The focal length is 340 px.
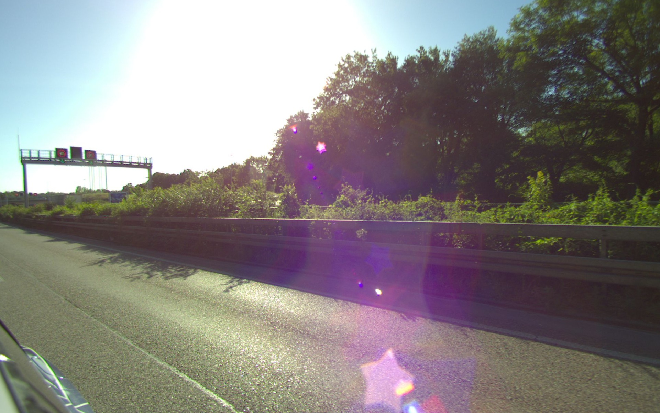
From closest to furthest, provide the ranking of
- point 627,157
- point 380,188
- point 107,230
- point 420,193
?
point 107,230
point 627,157
point 420,193
point 380,188

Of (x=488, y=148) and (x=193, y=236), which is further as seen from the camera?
(x=488, y=148)

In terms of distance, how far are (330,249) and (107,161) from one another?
184 feet

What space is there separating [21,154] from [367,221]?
56.5 meters

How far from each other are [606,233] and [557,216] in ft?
4.67

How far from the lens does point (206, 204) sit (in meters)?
12.6

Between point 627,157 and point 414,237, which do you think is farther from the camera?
point 627,157

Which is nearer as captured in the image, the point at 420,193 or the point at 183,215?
the point at 183,215

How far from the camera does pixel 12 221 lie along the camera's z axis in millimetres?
43724

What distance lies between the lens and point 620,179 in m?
22.8

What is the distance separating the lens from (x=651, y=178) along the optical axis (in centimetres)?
2013

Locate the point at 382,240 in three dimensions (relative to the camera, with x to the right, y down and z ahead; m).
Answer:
(1.26, 0.74, 7.43)

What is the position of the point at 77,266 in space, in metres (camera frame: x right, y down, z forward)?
(-6.74, 1.63, 9.33)

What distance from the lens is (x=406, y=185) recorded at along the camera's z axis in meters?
32.6

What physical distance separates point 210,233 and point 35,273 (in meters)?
4.39

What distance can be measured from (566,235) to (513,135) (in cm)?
2056

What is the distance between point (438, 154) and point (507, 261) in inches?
931

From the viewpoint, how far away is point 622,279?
4.31 metres

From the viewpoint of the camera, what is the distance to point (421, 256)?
612 cm

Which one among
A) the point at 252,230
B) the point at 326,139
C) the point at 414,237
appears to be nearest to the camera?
the point at 414,237

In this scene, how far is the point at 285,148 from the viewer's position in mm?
54388

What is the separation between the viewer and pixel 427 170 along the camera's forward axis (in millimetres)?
31229

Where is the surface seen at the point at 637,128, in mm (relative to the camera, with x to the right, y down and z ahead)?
(15836, -3781, 17361)
